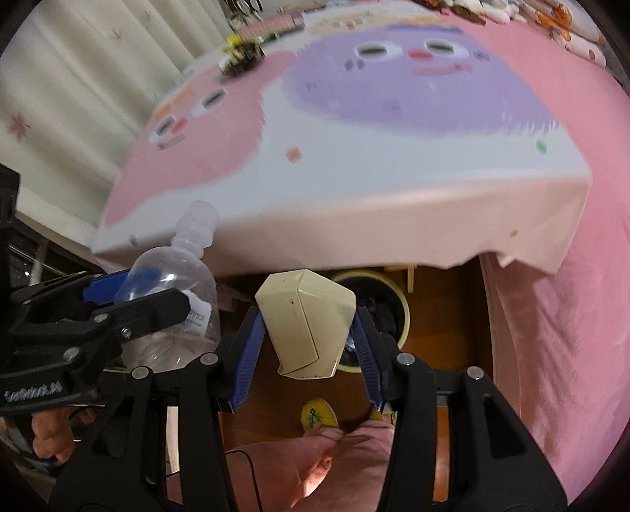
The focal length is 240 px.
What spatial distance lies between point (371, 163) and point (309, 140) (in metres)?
0.063

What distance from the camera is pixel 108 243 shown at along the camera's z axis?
264 mm

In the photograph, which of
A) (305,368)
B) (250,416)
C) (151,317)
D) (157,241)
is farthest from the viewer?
(250,416)

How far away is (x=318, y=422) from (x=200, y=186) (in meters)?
0.752

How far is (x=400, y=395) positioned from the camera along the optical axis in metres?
0.062

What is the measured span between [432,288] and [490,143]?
0.663 m

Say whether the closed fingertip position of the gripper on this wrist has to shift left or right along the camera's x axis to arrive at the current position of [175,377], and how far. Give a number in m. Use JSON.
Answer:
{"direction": "left", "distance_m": 0.049}

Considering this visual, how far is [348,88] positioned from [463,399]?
27.0 cm

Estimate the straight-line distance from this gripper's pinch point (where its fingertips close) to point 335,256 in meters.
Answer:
0.085

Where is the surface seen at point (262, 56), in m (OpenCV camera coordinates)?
(-0.078, -0.317, 0.306)

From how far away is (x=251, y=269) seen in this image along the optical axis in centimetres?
24.2

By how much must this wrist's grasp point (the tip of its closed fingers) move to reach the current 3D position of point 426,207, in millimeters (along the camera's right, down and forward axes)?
(79, -62, 19)

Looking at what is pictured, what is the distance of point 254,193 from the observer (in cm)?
19.4

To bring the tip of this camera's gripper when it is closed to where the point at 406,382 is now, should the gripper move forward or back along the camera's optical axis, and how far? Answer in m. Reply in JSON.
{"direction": "back", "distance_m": 0.065}

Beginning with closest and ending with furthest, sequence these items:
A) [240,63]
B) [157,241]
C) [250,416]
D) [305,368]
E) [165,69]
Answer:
[305,368]
[157,241]
[240,63]
[165,69]
[250,416]

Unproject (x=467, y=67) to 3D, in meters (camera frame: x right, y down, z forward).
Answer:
(0.192, -0.215, 0.182)

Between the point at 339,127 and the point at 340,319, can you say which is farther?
the point at 339,127

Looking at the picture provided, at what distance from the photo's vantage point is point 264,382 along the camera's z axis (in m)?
0.765

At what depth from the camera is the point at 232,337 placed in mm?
92

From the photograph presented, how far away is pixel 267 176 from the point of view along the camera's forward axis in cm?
19.7

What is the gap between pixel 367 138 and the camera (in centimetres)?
18.0

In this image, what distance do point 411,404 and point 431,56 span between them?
1.138 ft

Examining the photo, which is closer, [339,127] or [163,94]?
[339,127]

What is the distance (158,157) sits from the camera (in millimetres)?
296

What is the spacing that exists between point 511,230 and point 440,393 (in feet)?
0.552

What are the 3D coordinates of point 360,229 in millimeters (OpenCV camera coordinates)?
(38, -12, 174)
